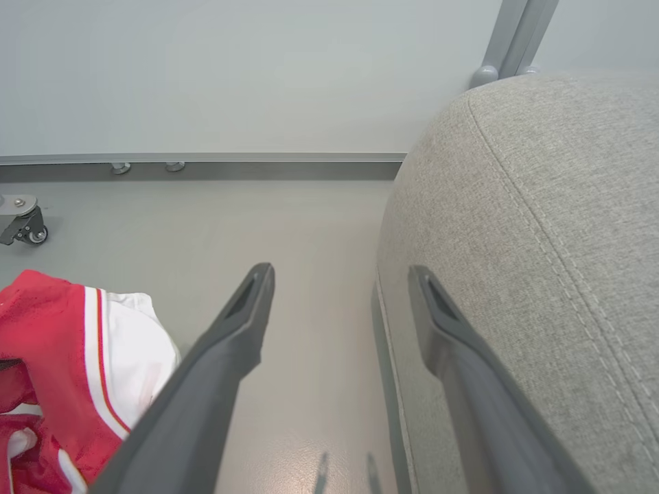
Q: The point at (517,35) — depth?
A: 47.5cm
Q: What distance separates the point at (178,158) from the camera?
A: 62.0cm
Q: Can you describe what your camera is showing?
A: My two dark grey gripper fingers are over a smooth grey floor, with a crumpled red and white cloth item on the left, a grey upholstered piece on the right, and pale panels behind.
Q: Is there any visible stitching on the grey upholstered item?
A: Yes, lines of stitching run along its fabric seam.
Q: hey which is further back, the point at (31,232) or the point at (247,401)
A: the point at (31,232)
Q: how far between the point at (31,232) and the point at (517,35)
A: 82.7cm
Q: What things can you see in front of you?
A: I can see a red and white garment, a grey fabric-covered piece of furniture, a caster wheel, pale panels with a grey post, and my gripper's two fingers.
